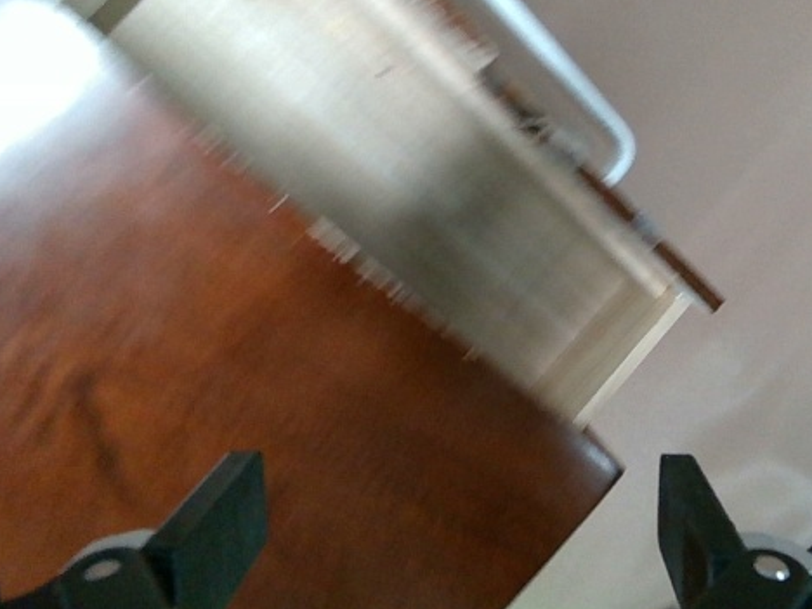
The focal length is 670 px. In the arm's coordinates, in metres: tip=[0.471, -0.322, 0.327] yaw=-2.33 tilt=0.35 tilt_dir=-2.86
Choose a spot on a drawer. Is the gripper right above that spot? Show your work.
Drawer: pixel (377, 157)
Spot straight below the gripper: (387, 290)
Offset right in the image: about 0.011 m
Offset up in the image: about 0.041 m
Image right, in the arm's axes = (cos(yaw), sin(yaw)) = (cos(-2.33), sin(-2.33)) = (-0.688, -0.725)
Image up, in the arm's axes = (-sin(yaw), cos(yaw)) = (0.725, -0.688)
Move = offset right * image right + offset up * image up = 0.011 * (-0.688, -0.725) + 0.041 * (0.725, -0.688) = (0.022, -0.036) m
Target = tip + move = (0.471, -0.322) + (0.022, -0.036) = (0.493, -0.358) m
Length of the move = sqrt(0.022^2 + (-0.036)^2) = 0.042 m
Lined up (within 0.02 m)? 0.042 >= 0.02, so no
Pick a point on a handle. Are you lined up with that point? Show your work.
Handle: pixel (540, 40)
Spot straight below the gripper: (387, 290)
Offset right in the image: about 0.100 m
Offset up in the image: about 0.099 m
Image right, in the arm's axes = (cos(yaw), sin(yaw)) = (cos(-2.33), sin(-2.33)) = (-0.688, -0.725)
Image up, in the arm's axes = (-sin(yaw), cos(yaw)) = (0.725, -0.688)
Move = offset right * image right + offset up * image up = 0.100 * (-0.688, -0.725) + 0.099 * (0.725, -0.688) = (0.003, -0.141) m
Target = tip + move = (0.471, -0.322) + (0.003, -0.141) = (0.474, -0.463) m
Length of the move = sqrt(0.003^2 + (-0.141)^2) = 0.141 m
Lined up (within 0.02 m)? 0.141 >= 0.02, so no
